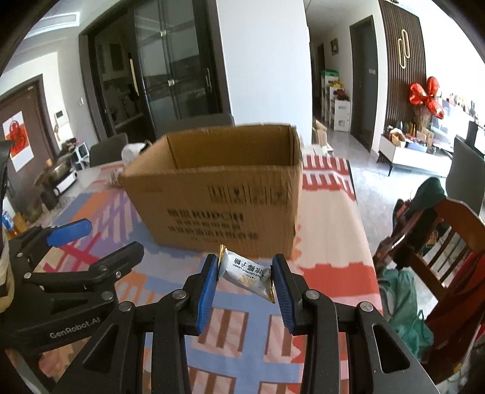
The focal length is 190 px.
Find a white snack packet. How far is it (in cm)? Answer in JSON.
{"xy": [245, 274], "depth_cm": 11.4}
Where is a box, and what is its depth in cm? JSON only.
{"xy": [218, 194], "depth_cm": 19.3}
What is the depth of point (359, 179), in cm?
167.0
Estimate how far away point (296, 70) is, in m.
0.98
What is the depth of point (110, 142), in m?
0.81
